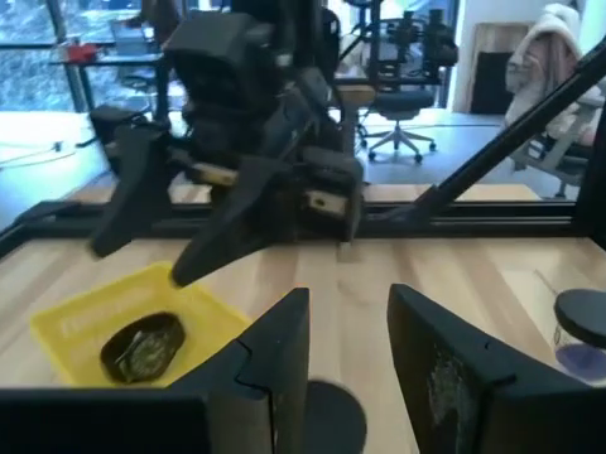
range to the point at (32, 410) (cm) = 3.5
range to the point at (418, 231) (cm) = 51.0
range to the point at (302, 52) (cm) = 27.5
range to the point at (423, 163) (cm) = 314.5
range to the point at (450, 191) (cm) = 48.8
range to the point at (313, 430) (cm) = 16.4
